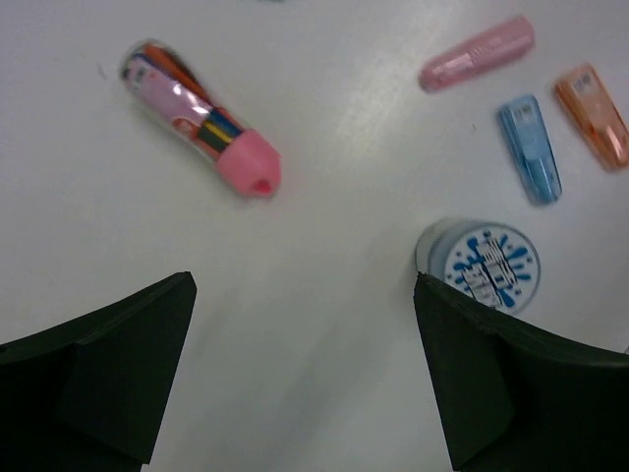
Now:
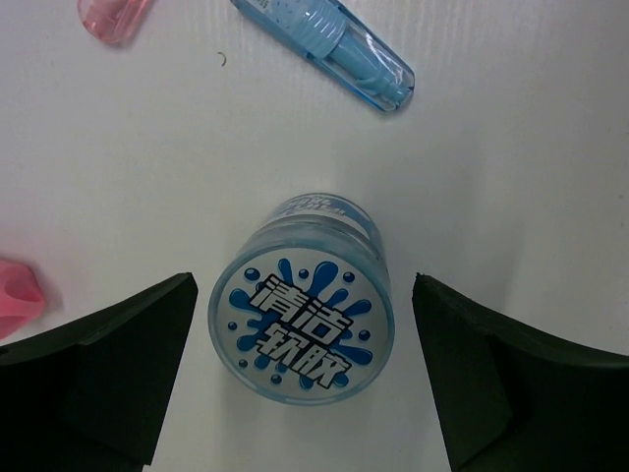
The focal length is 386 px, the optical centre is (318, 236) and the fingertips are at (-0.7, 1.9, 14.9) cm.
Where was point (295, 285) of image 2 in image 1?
[502, 250]
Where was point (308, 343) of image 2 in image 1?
[488, 282]
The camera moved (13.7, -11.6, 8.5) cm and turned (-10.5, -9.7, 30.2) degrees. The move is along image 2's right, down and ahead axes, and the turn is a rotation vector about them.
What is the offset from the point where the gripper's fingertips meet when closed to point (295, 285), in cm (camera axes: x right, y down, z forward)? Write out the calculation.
In image 1: (502, 250)
Lens distortion: small
Corrected for the turn = (502, 250) rotated by (10.5, 9.7, -30.2) degrees = (555, 53)
Shift in x = 555 - 295 = 260 px
Pixels from centre = 555 - 318 = 237 px
Depth = (focal length × move right - pixels from centre × move ahead) / shift = (386 × 13.7 - 237 × 8.5) / 260 = (5288.2 - 2014.5) / 260 = 3273.7 / 260 = 12.6 cm
Right of the camera = (x - centre x) × depth / focal length = (295 - 318) × 12.6 / 386 = -0.8 cm
Down from the camera = (y - centre y) × depth / focal length = (285 - 236) × 12.6 / 386 = 1.6 cm
Offset = (right, down, depth) - fingertips = (-0.8, 1.6, 12.6) - (-0.7, 1.9, 14.9) = (-0.1, -0.3, -2.3) cm
Between the fingers? no
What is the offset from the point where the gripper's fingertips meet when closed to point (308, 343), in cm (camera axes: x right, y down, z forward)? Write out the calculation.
In image 1: (488, 282)
Lens distortion: small
Corrected for the turn = (488, 282) rotated by (10.5, 9.7, -30.2) degrees = (555, 94)
Shift in y = 94 - 343 = -249 px
Pixels from centre = 94 - 236 = -142 px
Depth = (focal length × move down - pixels from centre × move ahead) / shift = (386 × (-11.6) - (-142) × 8.5) / (-249) = (-4477.6 - (-1207)) / (-249) = -3270.6 / (-249) = 13.1 cm
Right of the camera = (x - centre x) × depth / focal length = (308 - 318) × 13.1 / 386 = -0.3 cm
Down from the camera = (y - centre y) × depth / focal length = (343 - 236) × 13.1 / 386 = 3.6 cm
Offset = (right, down, depth) - fingertips = (-0.3, 3.6, 13.1) - (-0.7, 1.9, 14.9) = (0.4, 1.7, -1.8) cm
Between the fingers? maybe
